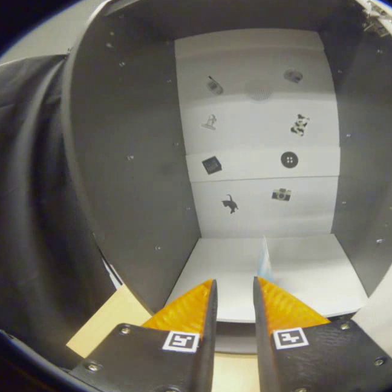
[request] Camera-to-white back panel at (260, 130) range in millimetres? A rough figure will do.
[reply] ~391 mm
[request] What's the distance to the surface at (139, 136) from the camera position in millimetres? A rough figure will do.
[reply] ~274 mm
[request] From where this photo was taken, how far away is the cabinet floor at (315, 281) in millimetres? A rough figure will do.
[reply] ~272 mm
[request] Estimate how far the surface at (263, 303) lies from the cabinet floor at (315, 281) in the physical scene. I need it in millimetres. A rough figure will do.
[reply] ~262 mm
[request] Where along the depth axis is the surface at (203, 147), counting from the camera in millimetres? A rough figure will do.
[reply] ~442 mm
